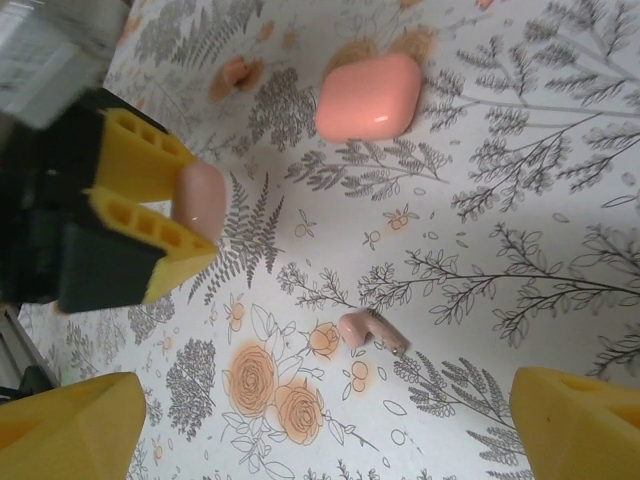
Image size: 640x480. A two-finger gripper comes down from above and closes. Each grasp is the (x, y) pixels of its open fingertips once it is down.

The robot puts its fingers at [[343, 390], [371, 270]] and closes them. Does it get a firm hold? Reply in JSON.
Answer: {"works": true}

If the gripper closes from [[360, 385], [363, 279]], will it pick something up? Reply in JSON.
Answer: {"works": true}

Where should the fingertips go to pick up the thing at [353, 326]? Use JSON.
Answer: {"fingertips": [[361, 385], [368, 280]]}

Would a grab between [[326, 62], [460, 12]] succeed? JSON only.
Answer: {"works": false, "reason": "misses"}

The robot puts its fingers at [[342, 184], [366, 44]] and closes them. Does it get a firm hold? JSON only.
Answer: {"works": true}

